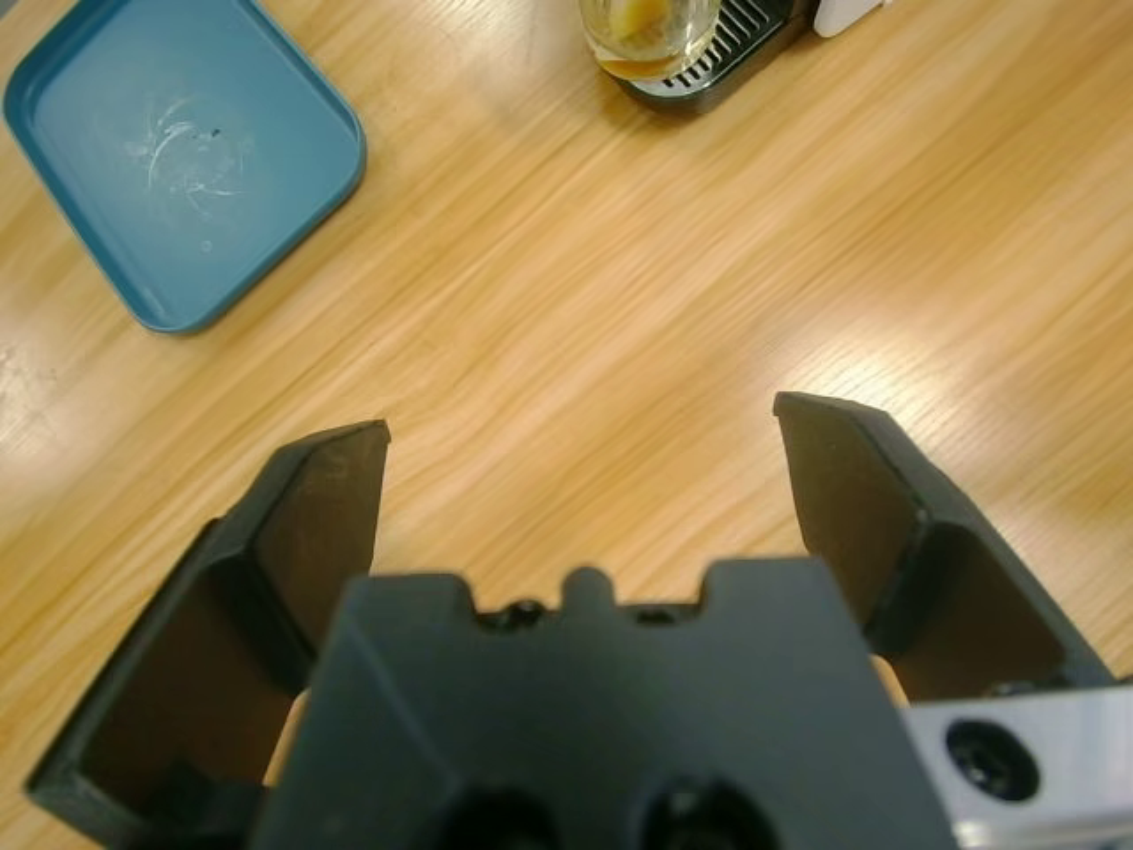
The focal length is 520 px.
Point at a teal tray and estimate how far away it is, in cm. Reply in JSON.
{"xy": [177, 151], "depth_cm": 30.7}
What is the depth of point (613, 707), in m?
0.046
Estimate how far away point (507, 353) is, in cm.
27.9
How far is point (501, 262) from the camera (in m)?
0.282
